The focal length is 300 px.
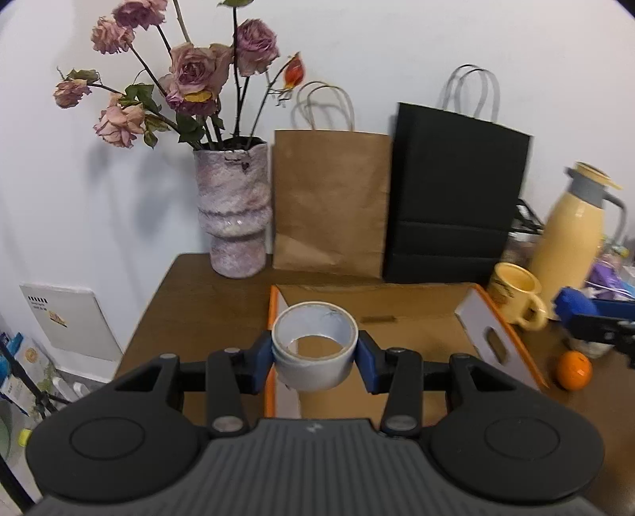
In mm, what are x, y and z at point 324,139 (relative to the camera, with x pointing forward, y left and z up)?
(469, -16, 210)

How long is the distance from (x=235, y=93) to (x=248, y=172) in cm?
17.1

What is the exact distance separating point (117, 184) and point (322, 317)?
616 millimetres

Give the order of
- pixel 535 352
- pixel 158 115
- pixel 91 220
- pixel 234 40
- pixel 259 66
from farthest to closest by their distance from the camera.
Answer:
pixel 91 220
pixel 535 352
pixel 158 115
pixel 259 66
pixel 234 40

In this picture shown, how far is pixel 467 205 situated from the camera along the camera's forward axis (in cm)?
47.2

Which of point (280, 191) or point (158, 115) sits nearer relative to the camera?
point (158, 115)

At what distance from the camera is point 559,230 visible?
1.341ft

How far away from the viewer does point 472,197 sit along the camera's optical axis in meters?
0.465

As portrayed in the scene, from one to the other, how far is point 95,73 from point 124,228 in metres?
0.383

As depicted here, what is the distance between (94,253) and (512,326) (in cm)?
97.5

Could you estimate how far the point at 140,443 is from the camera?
4.6 centimetres

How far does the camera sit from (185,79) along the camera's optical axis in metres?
0.267

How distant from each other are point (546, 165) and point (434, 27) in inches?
16.45

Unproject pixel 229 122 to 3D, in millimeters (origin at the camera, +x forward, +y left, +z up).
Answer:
(483, 157, 260)

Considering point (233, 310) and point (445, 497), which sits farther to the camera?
point (233, 310)

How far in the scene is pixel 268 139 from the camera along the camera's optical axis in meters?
0.509

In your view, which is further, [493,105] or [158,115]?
[493,105]

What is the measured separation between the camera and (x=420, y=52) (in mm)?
417

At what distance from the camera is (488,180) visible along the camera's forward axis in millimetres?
447

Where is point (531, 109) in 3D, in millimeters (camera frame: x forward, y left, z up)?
(457, -479, 342)

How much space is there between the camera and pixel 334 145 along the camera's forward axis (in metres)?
0.472

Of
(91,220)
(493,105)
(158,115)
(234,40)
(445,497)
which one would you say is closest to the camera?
(445,497)

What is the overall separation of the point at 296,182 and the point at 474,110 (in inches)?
15.33
